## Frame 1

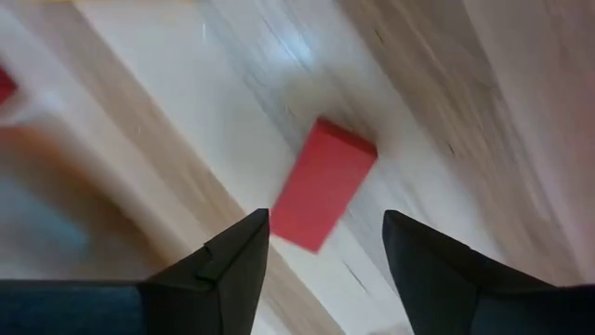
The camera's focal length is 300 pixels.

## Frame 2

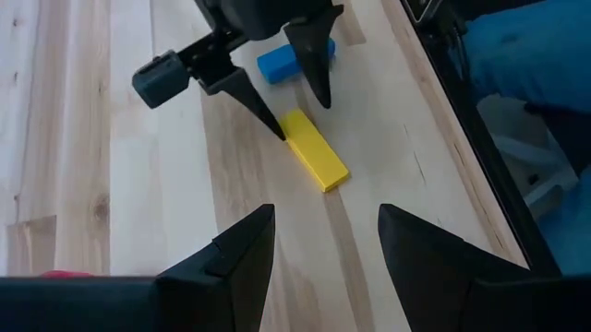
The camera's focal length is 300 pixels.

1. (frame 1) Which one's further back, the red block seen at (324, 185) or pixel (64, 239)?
Pixel (64, 239), I'd say.
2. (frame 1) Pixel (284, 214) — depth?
I'd estimate 142 millimeters.
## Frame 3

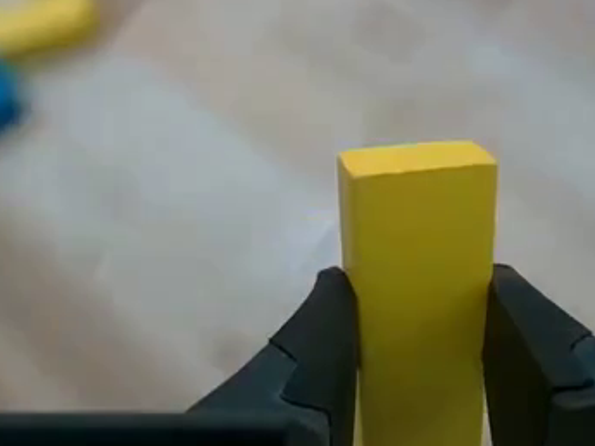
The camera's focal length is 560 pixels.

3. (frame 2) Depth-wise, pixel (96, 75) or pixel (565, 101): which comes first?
Going with pixel (96, 75).
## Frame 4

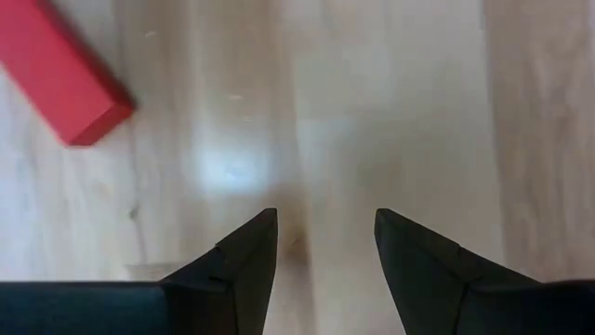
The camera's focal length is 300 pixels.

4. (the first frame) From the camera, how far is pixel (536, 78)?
About 114 millimeters.
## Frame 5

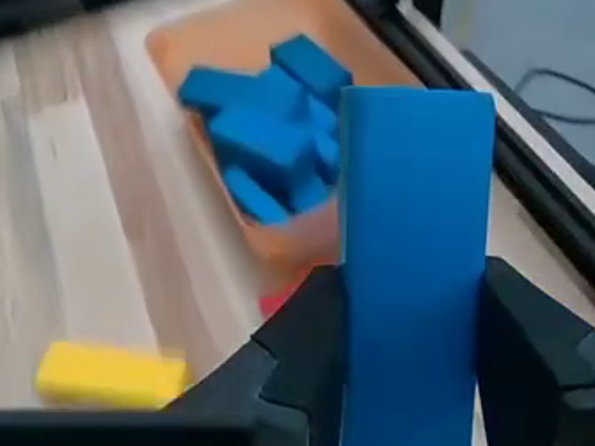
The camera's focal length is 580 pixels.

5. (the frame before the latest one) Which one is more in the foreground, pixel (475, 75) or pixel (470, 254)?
Pretty sure it's pixel (470, 254).
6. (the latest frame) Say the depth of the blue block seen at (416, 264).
It's about 92 millimeters away.
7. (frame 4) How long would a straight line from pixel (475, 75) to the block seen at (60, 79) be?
approx 177 millimeters
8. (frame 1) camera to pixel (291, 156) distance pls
It's roughly 144 millimeters from the lens.
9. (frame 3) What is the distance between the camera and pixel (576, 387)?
Looks like 61 millimeters.
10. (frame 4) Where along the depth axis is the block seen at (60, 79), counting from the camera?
The camera is 123 millimeters from the block seen at (60, 79).
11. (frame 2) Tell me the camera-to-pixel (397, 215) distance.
Its depth is about 95 millimeters.
